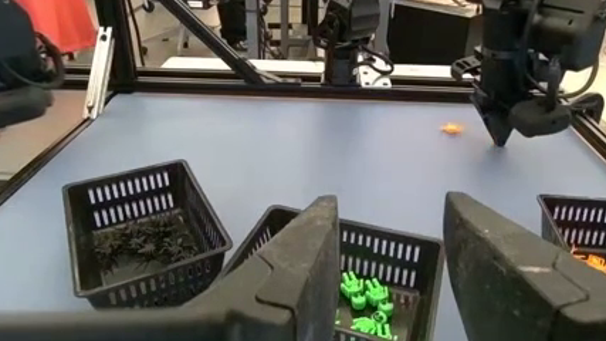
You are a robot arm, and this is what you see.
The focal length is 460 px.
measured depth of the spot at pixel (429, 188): 0.535 m.
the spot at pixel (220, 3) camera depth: 2.132 m.
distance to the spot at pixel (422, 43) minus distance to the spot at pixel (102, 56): 1.876 m.
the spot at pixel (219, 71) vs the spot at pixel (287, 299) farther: The spot at pixel (219, 71).
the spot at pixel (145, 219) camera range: 0.484 m.
